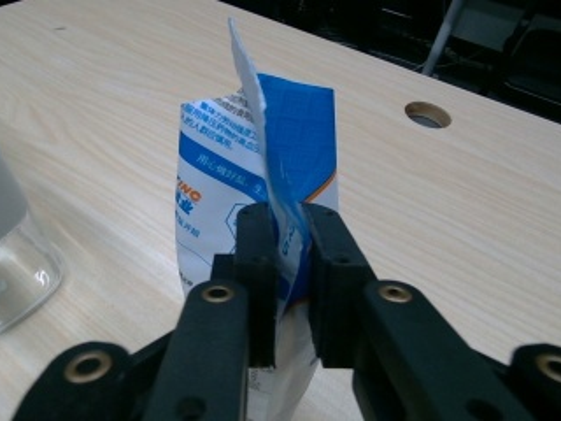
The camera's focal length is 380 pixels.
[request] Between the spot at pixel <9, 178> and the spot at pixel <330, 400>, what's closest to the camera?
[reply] The nearer one is the spot at pixel <9, 178>.
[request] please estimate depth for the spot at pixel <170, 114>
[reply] Depth: 36.3 cm.
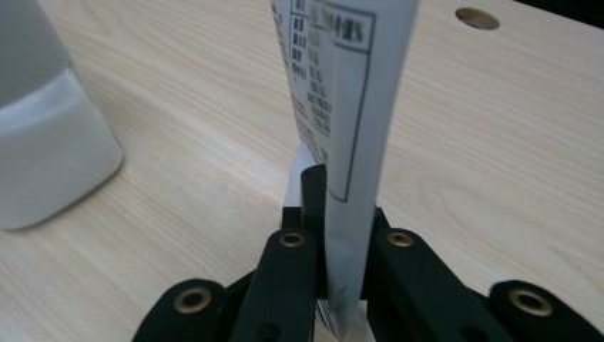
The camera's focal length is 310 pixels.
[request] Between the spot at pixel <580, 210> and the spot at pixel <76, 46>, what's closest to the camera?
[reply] The nearer one is the spot at pixel <580, 210>.
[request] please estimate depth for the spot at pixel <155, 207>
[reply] Depth: 16.9 cm.
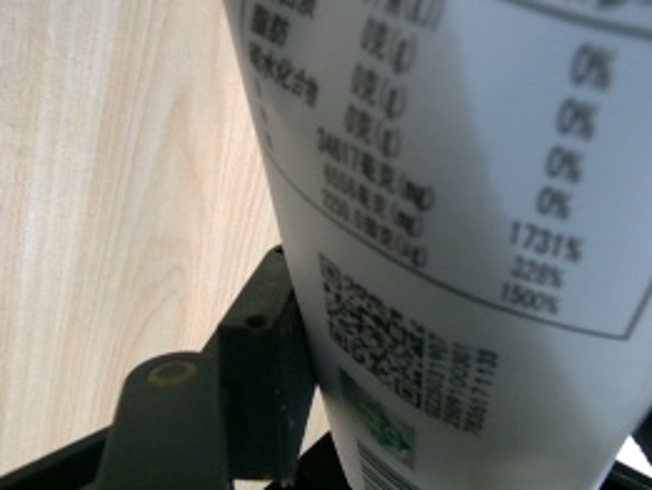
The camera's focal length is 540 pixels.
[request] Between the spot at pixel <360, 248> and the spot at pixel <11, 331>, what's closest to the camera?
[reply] The nearer one is the spot at pixel <360, 248>.
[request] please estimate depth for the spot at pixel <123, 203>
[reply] Depth: 20.7 cm.
